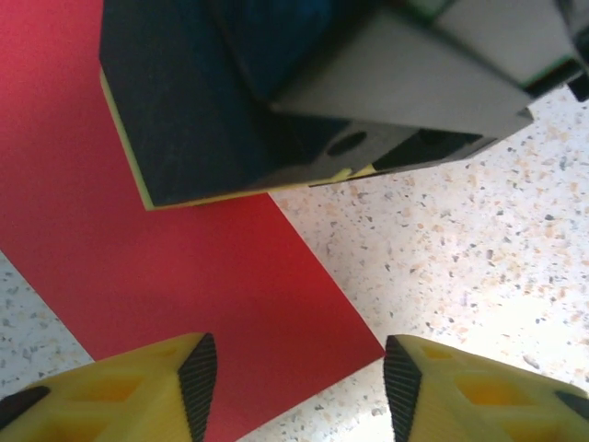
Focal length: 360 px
Q: Tell me the distance between the camera and the paper at (212, 276). Reply in plain English.
A: Approximately 0.132 meters.
Q: Is the paper at (212, 276) leftward or rightward of the gripper? Reply in plain English.
A: left
